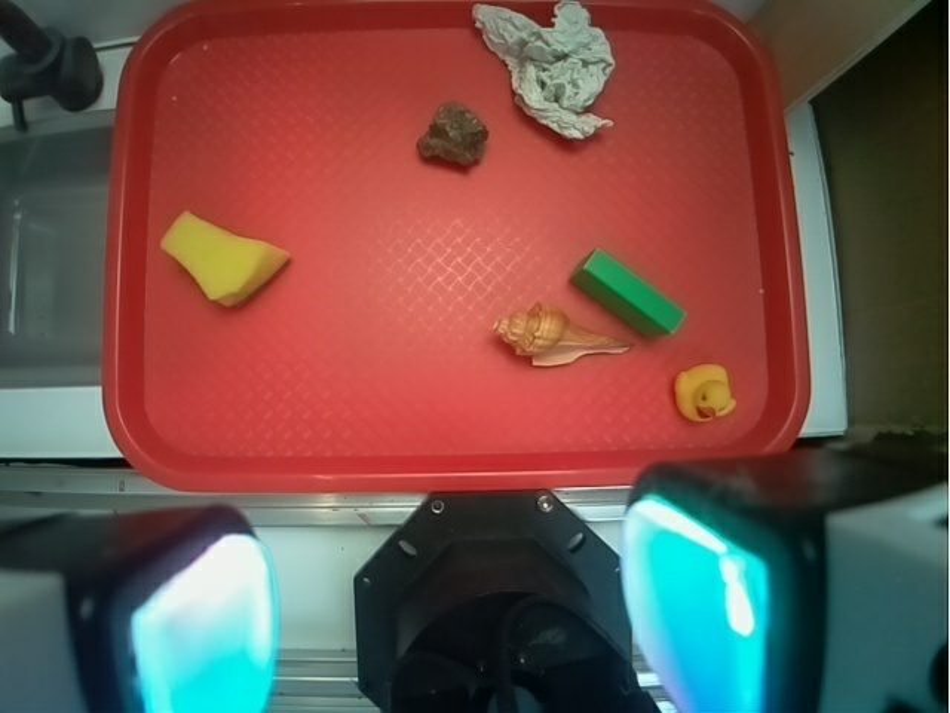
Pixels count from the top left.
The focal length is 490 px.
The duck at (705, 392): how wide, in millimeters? 30 millimeters wide.
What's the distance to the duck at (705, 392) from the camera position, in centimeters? It's about 27 centimeters away.
